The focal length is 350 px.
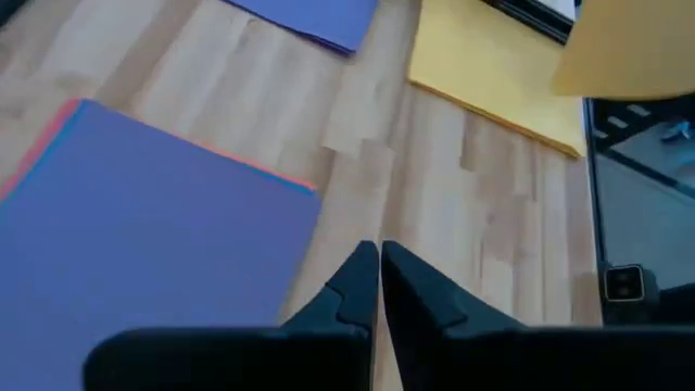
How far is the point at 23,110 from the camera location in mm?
307

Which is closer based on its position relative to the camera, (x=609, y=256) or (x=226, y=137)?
(x=226, y=137)

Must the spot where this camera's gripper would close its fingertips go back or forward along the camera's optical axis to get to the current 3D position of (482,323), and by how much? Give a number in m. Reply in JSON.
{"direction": "back", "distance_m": 0.050}

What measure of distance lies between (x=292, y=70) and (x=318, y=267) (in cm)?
23.9

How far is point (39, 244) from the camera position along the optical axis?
0.904 ft

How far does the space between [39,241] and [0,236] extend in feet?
0.08

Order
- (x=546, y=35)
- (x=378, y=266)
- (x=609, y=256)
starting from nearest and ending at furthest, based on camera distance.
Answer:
1. (x=378, y=266)
2. (x=609, y=256)
3. (x=546, y=35)

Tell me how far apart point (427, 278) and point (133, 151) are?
33.6 cm

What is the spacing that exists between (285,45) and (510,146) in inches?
13.34

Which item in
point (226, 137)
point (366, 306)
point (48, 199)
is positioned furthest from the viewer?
point (226, 137)

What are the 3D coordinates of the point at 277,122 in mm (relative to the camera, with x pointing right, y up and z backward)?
(-81, 85, -389)

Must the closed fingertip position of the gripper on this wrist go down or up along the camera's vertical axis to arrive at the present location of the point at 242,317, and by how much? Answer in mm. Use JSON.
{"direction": "down", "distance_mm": 84}

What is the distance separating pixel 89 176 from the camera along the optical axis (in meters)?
0.31

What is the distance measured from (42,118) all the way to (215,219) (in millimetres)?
175

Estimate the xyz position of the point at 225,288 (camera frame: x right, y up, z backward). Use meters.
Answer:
(-0.110, -0.079, -0.310)

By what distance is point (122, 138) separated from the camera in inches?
12.85

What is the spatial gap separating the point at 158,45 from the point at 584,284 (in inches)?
23.12

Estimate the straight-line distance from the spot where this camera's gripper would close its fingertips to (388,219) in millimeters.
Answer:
283

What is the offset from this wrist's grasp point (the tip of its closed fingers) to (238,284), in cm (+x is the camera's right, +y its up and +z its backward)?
(-11.1, -5.7, -20.5)

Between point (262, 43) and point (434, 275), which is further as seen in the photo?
point (262, 43)

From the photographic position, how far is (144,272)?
11.53 inches

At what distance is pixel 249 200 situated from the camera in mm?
345

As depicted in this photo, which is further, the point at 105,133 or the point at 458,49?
the point at 458,49

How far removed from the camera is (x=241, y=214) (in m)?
0.34

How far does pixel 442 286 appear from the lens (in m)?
0.07

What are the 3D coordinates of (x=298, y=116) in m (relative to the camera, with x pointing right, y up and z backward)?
(-0.060, 0.094, -0.401)

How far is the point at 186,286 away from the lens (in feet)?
0.98
